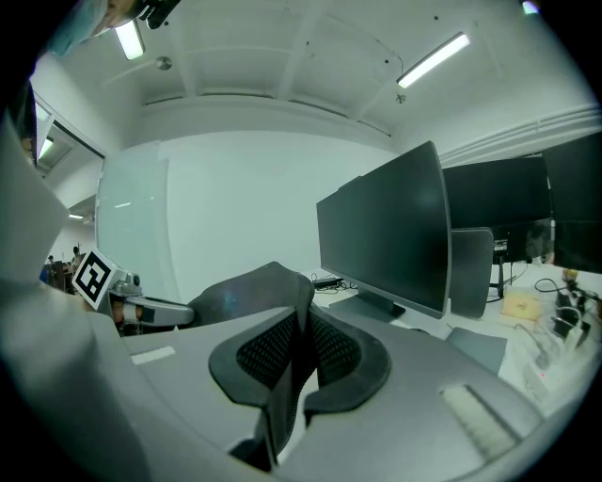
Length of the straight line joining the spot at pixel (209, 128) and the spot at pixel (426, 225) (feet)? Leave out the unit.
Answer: 8.0
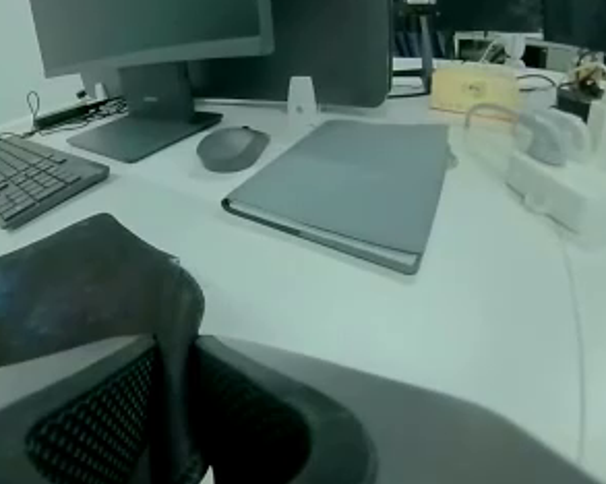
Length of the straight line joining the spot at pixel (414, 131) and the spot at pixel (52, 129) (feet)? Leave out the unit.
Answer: 2.2
